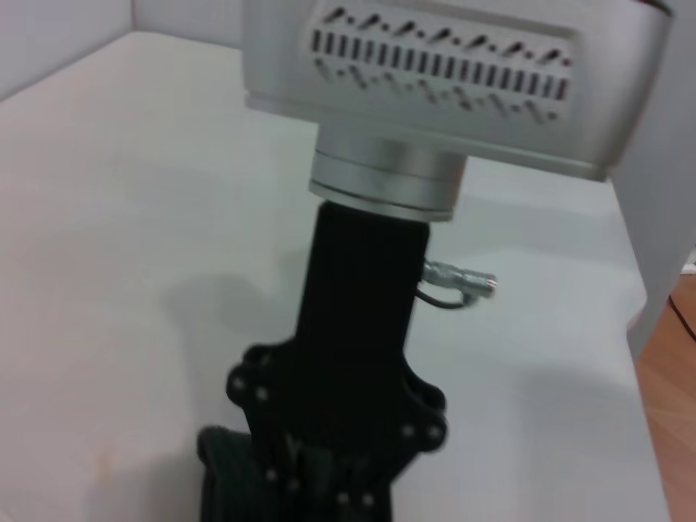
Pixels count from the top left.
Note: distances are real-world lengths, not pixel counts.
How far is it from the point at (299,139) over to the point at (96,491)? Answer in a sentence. Measured in 3D, the distance from the point at (299,139) to the point at (96,491) is 0.421 m.
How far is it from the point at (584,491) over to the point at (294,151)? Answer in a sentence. Measured in 3D, the distance from the point at (584,491) to the point at (294,151) is 0.401 m.
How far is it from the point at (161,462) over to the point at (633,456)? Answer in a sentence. Measured in 3D, the distance from the point at (161,462) to the point at (633,456) is 0.255 m.
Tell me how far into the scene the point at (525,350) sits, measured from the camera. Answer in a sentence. From the viewpoint of this photo, the point at (525,350) is 0.436 m away.
